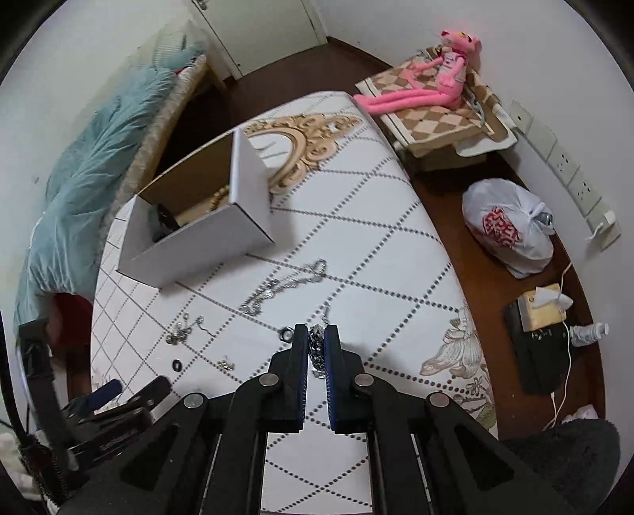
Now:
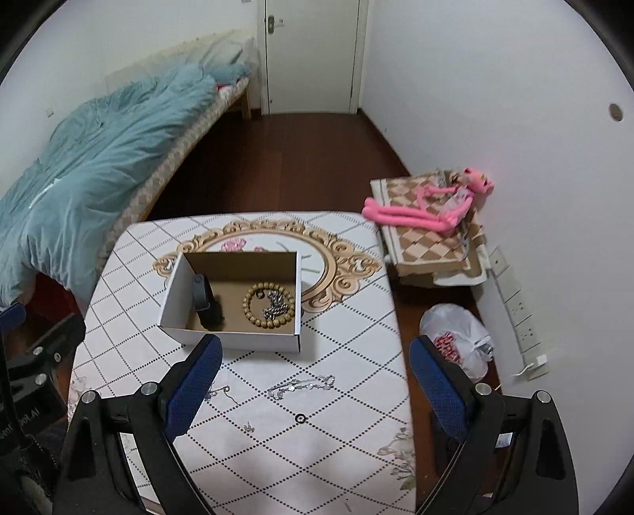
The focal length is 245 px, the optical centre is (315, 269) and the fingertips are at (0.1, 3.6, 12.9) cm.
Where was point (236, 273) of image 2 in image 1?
[193, 189]
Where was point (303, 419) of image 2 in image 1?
[291, 335]
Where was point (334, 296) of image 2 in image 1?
[308, 166]
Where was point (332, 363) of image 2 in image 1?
[319, 244]
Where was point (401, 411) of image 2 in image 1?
[445, 290]
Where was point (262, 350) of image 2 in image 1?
[229, 256]
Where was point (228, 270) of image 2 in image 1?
[183, 190]
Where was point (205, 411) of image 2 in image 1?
[182, 355]
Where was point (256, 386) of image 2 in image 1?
[229, 305]
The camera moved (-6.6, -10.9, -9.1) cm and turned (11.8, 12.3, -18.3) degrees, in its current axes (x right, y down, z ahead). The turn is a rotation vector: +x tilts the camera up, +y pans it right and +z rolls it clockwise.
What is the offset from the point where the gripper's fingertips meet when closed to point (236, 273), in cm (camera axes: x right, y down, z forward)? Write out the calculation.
In image 1: (193, 189)
Lens distortion: too large to triangulate
Depth by eye ≈ 36.0 cm
Right of the camera ≈ -11.9 cm
Down from the camera ≈ 0.6 cm
Offset = (right, down, depth) - fingertips = (-11.9, 0.6, 36.0) - (0.1, 3.6, 12.9) = (-12.0, -3.0, 23.1) cm
Would closing now pinch that exact spot? no
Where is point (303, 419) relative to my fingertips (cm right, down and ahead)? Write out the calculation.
In image 1: (291, 335)
Lens distortion: noticeable, but triangulation still works here
With the camera's turn undone = (291, 335) rotated by (-11.8, -12.3, 18.3) degrees = (201, 376)
Disparity in x = 201 - 303 = -102 px
Pixels from centre = 201 - 315 = -114 px
Depth = (focal length × move right - pixels from centre × move ahead) / disparity = (245 × (-6.6) - (-114) × (-9.1)) / (-102) = (-1617 - 1037.4) / (-102) = -2654.4 / (-102) = 26.0 cm
Right of the camera ≈ -1.5 cm
Down from the camera ≈ 18.4 cm
Offset = (right, down, depth) - fingertips = (-1.5, 18.4, 26.0) - (0.1, 3.6, 12.9) = (-1.6, 14.8, 13.1) cm
Would closing now pinch that exact spot? no
